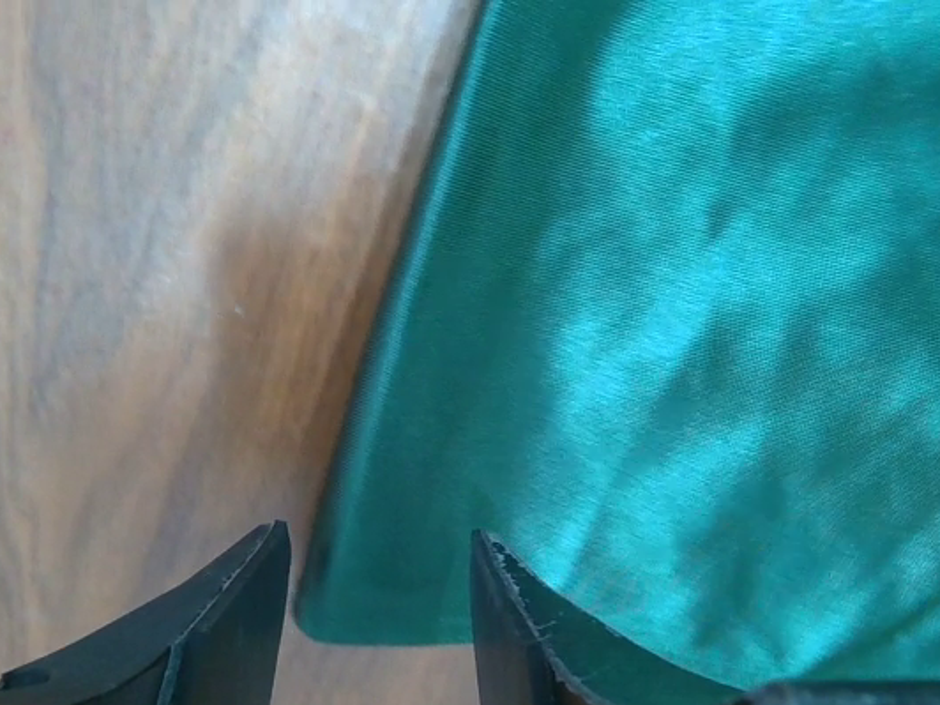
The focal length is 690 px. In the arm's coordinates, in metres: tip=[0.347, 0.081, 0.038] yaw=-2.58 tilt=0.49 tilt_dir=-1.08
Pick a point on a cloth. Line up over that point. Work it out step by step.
Cloth: pixel (670, 361)
Going straight down, the gripper lands at: (378, 497)
Gap right in the picture ~ 0.070 m
Gap up in the picture ~ 0.033 m
Picture right, in the arm's axes = (cos(yaw), sin(yaw)) = (cos(-2.58), sin(-2.58)) = (-0.846, -0.533)
Picture up, in the arm's axes = (-sin(yaw), cos(yaw)) = (0.533, -0.846)
Move = gap right * picture right + gap up * picture up = 0.070 * (-0.846, -0.533) + 0.033 * (0.533, -0.846) = (-0.042, -0.065) m
Target = tip + move = (0.347, 0.081) + (-0.042, -0.065) = (0.305, 0.016) m
Distance to move = sqrt((-0.042)**2 + (-0.065)**2) = 0.077 m
Lined up before moving (within 0.02 m)? 0.077 >= 0.02, so no
